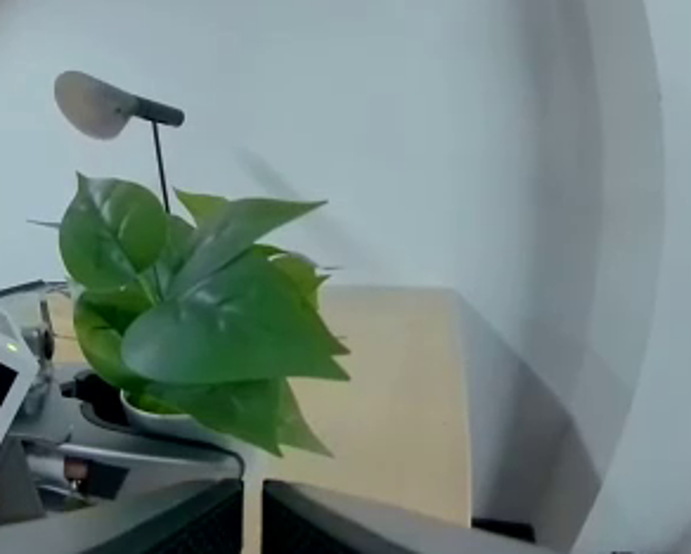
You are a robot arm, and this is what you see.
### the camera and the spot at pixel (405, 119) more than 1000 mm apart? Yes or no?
no

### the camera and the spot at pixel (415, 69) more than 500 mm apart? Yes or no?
yes

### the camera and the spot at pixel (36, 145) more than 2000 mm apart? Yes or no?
no

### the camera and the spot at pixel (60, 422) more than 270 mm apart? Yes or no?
no

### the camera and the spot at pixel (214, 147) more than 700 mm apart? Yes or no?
yes

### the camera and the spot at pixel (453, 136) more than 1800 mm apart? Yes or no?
no

